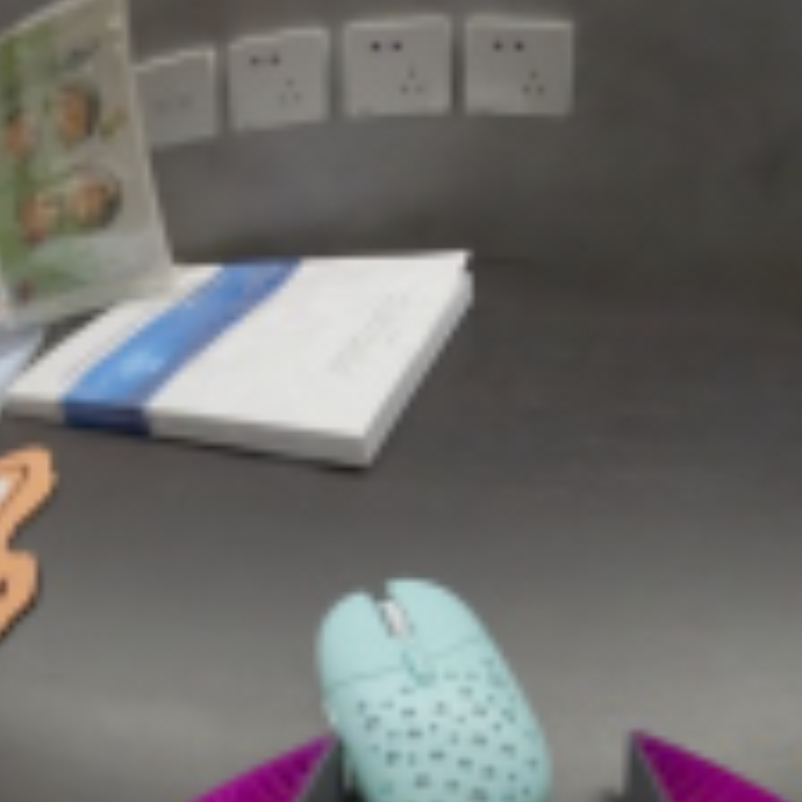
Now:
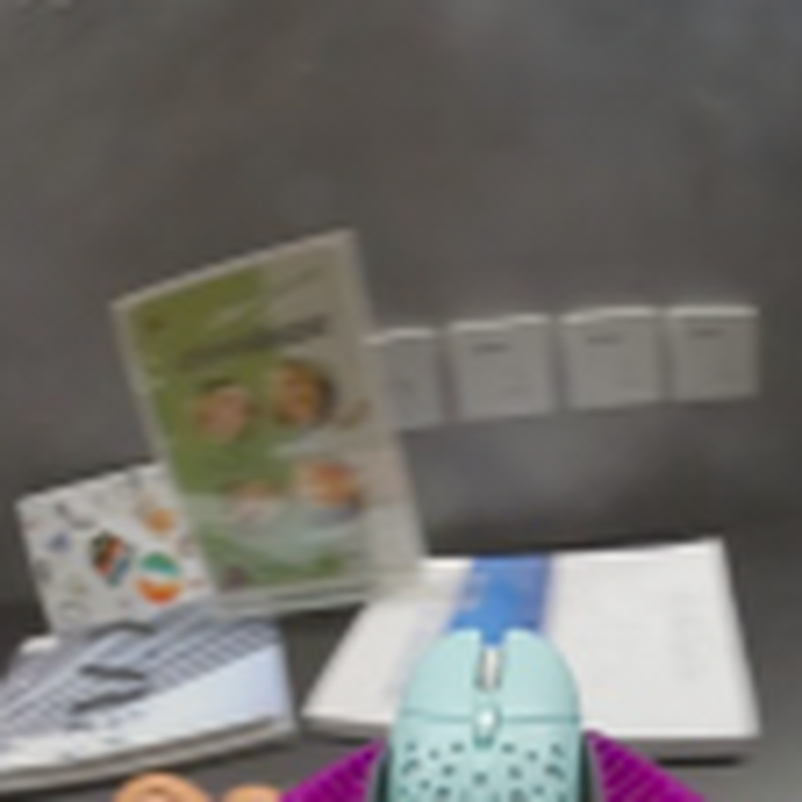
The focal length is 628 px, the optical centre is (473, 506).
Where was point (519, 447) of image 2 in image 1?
[291, 158]
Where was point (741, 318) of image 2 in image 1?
[552, 33]
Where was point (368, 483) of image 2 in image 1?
[124, 189]
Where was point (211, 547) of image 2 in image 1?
[8, 265]
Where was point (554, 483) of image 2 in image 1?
[328, 196]
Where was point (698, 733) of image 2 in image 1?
[306, 423]
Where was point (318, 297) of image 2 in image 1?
[93, 26]
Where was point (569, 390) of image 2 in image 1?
[344, 97]
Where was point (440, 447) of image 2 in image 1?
[212, 160]
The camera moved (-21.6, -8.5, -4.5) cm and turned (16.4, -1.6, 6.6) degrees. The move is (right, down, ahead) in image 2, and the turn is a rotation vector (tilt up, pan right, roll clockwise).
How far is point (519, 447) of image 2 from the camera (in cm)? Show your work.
In image 1: (291, 158)
Lens distortion: too large to triangulate
Depth ≈ 59.0 cm
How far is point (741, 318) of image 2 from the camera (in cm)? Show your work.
In image 1: (552, 33)
Lens distortion: too large to triangulate
Depth ≈ 54.0 cm
